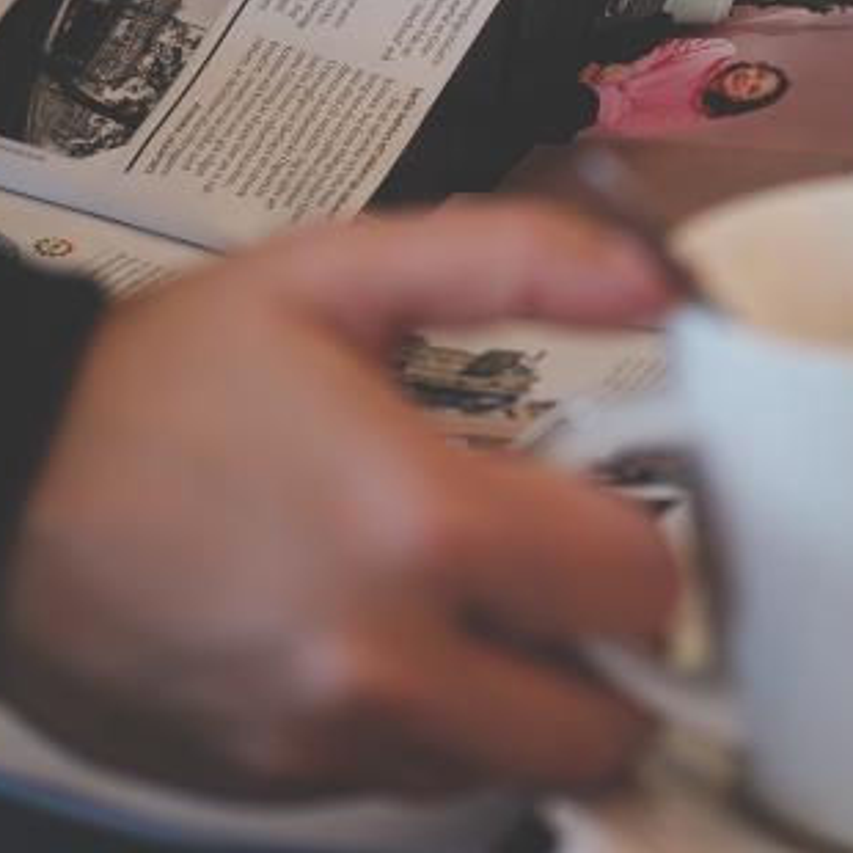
depth from camera for point 394,659
A rough figure will do.
Answer:
44 cm.
What distance is the mug handle from the camera at? A rough figure will do.
Answer:
46 cm.
Find the depth of point 317,463. A rough figure will do.
Answer:
45 cm.
Next, the distance between the mug handle seen at 617,659 and point 75,636. A rough figure will do.
Answer:
8 cm.
